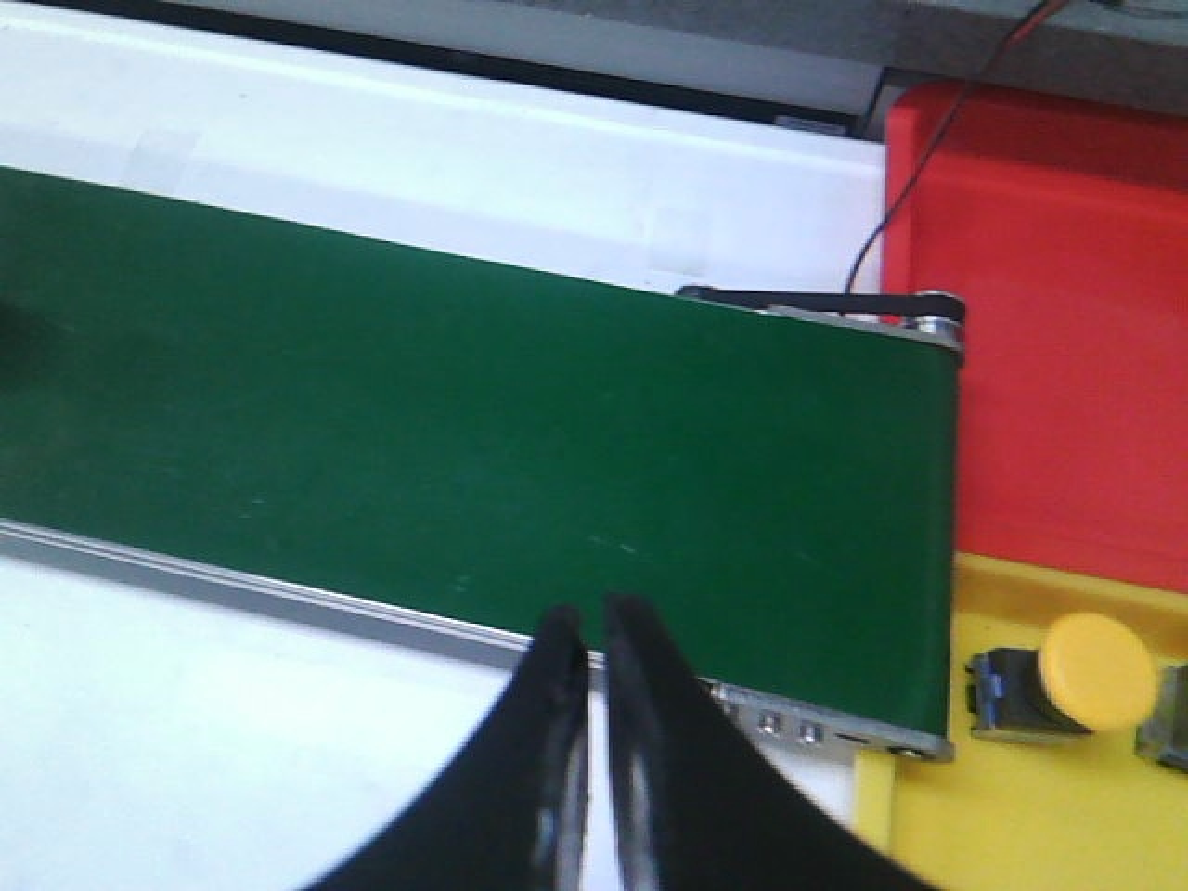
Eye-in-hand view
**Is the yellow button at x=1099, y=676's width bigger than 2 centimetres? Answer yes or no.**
Yes

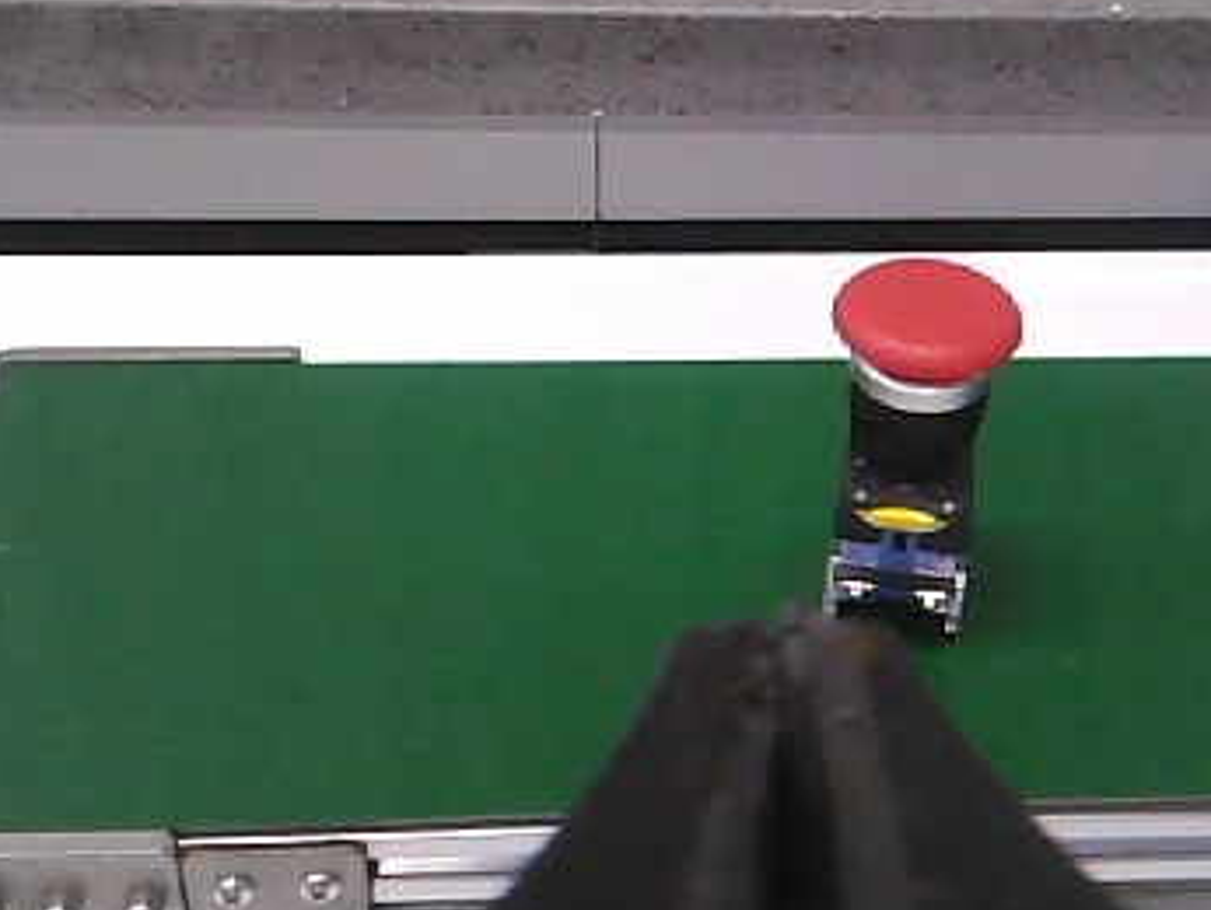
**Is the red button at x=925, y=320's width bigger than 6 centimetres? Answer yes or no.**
No

